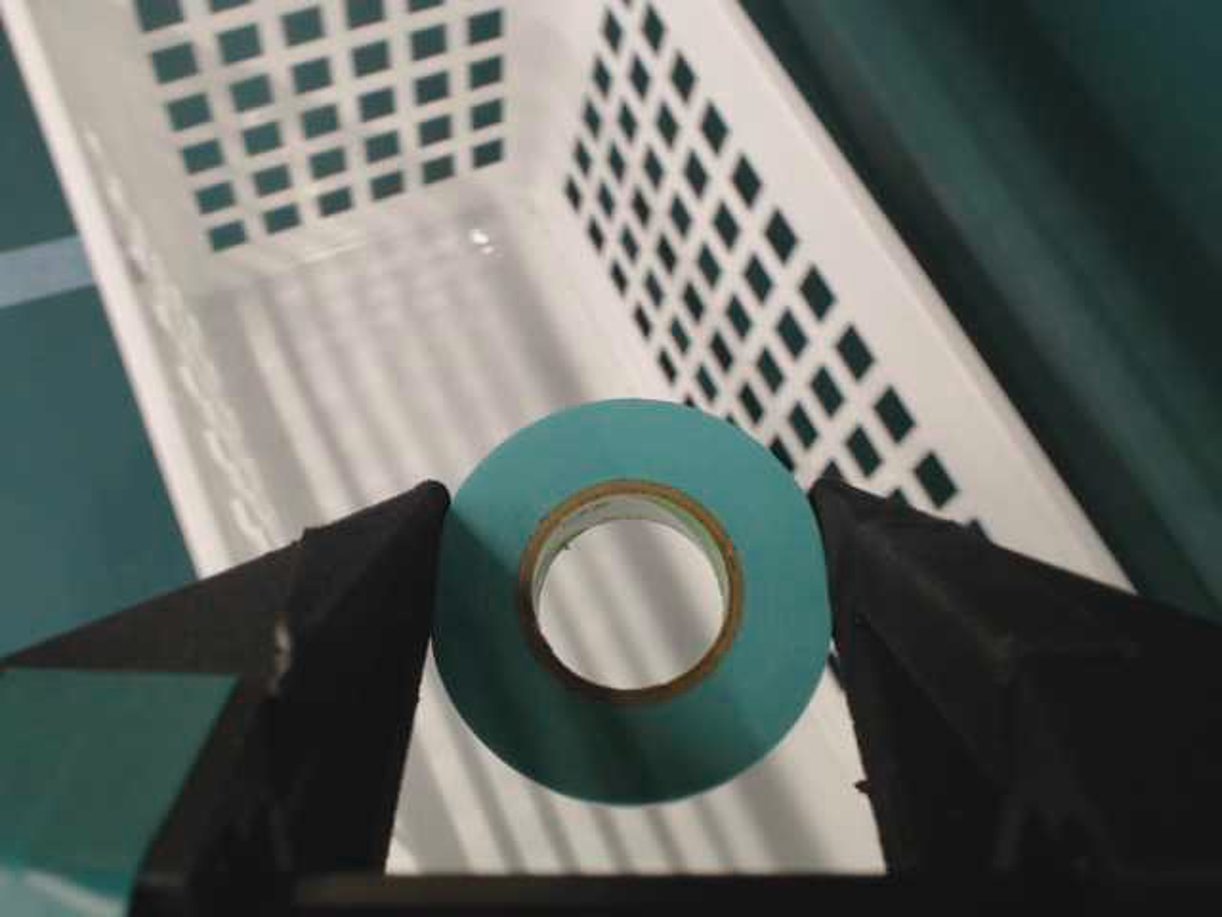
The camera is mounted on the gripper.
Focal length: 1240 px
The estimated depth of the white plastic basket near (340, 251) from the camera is 36.9 cm.
